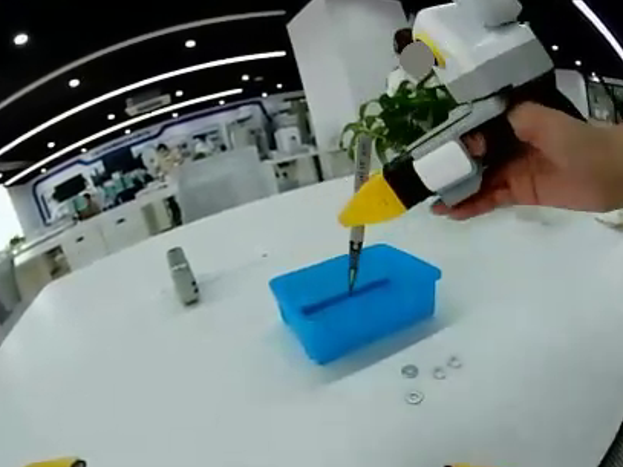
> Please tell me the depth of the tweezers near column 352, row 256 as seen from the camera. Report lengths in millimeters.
235
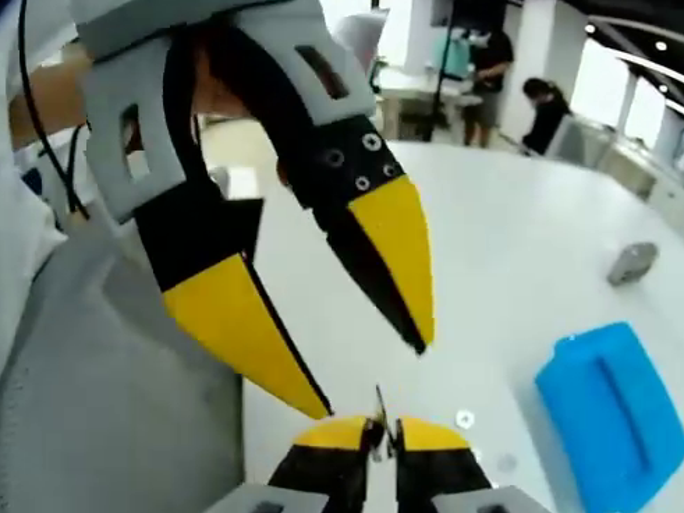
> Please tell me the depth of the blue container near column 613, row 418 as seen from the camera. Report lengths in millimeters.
159
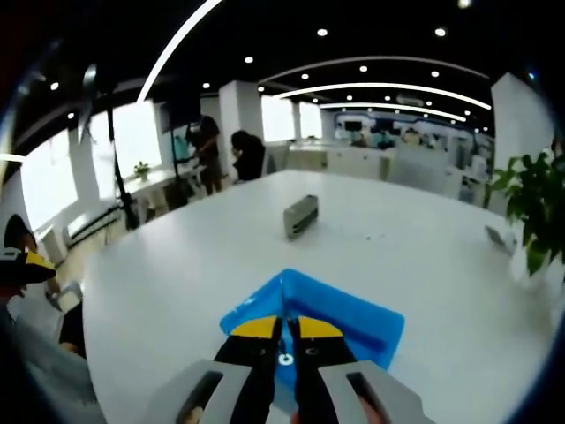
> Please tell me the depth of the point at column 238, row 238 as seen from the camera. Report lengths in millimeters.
442
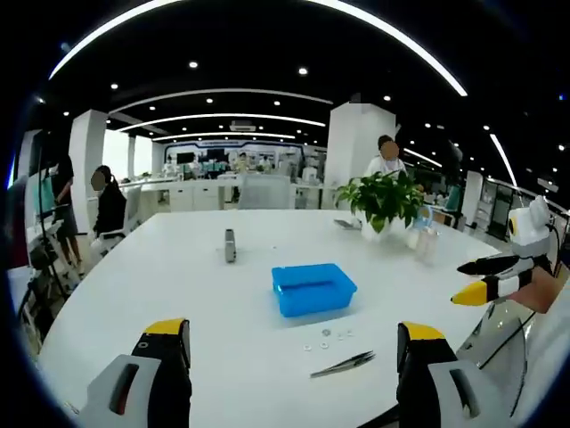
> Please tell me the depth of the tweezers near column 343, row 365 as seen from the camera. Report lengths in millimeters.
247
